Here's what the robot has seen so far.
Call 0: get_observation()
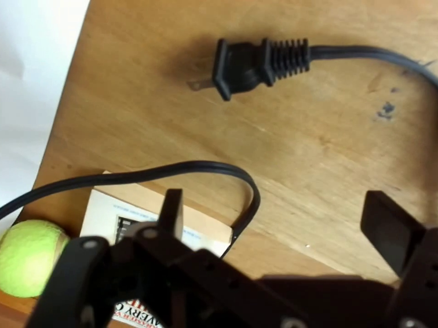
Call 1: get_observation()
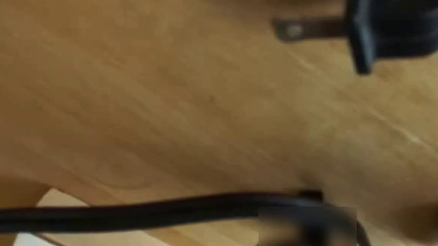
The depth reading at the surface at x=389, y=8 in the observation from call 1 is 10 cm.
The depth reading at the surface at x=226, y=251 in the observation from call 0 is 27 cm.
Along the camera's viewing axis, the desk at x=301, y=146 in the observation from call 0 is 20 cm out.
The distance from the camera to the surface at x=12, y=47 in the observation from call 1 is 16 cm.
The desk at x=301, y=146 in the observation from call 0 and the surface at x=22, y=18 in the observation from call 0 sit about 17 cm from each other.
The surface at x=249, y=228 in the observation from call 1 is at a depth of 18 cm.
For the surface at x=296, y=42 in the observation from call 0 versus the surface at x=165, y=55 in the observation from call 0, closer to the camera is the surface at x=296, y=42 in the observation from call 0.
